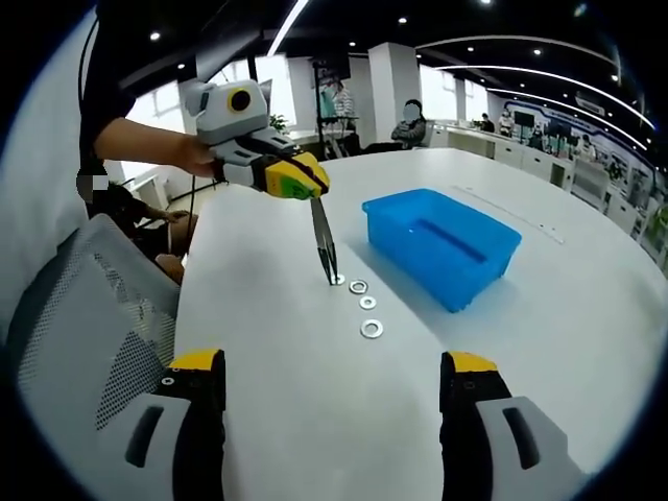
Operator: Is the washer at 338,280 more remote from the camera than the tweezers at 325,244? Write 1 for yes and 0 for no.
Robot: 1
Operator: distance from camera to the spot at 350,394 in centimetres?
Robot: 13.3
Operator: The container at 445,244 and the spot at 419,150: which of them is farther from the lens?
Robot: spot at 419,150
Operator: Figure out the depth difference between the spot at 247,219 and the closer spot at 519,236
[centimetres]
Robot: 21.7
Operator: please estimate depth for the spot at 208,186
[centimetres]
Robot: 366.6
